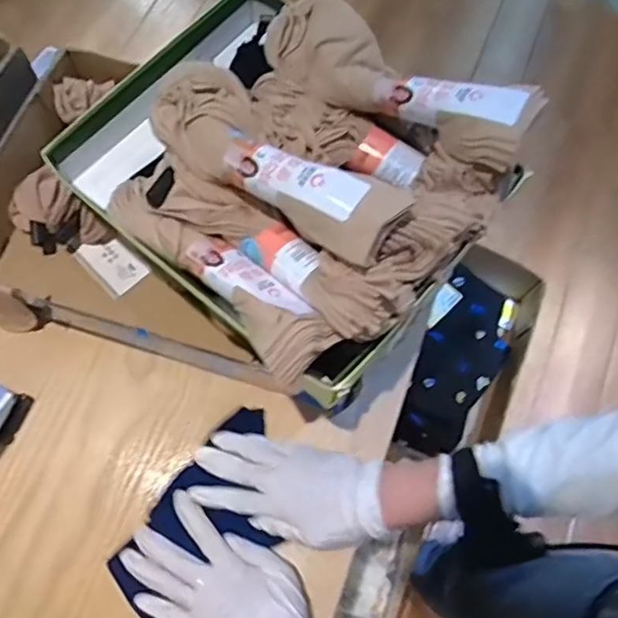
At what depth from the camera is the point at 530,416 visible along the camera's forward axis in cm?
167.1

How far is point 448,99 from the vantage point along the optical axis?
0.441m

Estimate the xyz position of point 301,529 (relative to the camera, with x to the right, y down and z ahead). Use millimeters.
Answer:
(-7, 192, 503)

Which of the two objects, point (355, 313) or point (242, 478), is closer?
point (355, 313)

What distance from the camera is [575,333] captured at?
1760mm

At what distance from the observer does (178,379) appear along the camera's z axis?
0.582m

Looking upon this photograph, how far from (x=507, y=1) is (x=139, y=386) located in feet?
8.111

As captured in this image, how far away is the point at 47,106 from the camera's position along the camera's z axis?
2.031ft

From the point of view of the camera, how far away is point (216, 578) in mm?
492

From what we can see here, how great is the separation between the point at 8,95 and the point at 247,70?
0.282m

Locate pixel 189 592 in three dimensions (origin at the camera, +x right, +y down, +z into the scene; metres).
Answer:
(-0.101, 0.239, 0.487)

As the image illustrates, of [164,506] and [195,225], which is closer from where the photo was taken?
[195,225]

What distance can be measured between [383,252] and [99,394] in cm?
32.8

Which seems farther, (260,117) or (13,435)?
(13,435)

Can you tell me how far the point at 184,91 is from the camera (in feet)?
1.508

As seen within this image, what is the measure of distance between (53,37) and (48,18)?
0.418 ft

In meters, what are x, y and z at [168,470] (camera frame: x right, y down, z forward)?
(-0.138, 0.157, 0.562)

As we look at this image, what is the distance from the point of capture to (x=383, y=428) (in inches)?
22.50

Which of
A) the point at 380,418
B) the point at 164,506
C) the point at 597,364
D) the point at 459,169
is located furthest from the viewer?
the point at 597,364

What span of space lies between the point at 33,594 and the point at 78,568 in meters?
0.042

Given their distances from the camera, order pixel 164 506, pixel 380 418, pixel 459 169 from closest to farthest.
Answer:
pixel 459 169 < pixel 164 506 < pixel 380 418

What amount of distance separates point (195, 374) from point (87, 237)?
0.196 meters

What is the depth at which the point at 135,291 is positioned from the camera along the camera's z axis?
0.604 m
